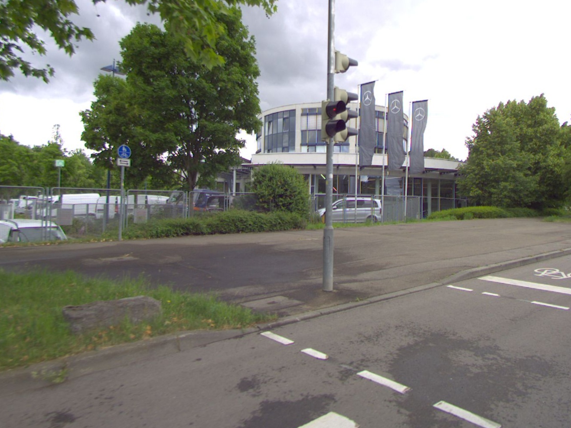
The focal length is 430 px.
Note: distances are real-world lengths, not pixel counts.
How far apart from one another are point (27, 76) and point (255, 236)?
29.0 ft

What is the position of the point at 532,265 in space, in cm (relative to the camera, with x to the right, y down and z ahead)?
(542, 109, 956)

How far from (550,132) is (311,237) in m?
34.8

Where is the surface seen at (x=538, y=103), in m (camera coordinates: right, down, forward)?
(24.22, -10.22, 40.97)

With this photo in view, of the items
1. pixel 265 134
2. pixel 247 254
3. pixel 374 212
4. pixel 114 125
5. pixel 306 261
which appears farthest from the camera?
pixel 265 134

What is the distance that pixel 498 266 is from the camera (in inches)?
351

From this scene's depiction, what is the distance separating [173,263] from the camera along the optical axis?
8.94 metres

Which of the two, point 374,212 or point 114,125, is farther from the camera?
point 374,212

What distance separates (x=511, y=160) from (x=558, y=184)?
11019mm

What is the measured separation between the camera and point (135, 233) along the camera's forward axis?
46.4 ft

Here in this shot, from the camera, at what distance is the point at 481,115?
121 ft

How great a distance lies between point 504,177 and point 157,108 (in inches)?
1162

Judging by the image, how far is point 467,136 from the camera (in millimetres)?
36532

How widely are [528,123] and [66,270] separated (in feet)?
144

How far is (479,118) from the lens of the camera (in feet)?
122

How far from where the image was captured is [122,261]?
912cm

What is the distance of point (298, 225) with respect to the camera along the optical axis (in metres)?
19.1

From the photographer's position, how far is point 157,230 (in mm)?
14580

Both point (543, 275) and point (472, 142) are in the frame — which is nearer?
point (543, 275)

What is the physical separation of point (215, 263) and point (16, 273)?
3.59 metres

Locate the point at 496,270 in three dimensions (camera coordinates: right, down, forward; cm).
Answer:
(421, 109, 869)

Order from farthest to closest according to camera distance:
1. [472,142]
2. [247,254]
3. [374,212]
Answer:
1. [472,142]
2. [374,212]
3. [247,254]

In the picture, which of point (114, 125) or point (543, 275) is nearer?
point (543, 275)
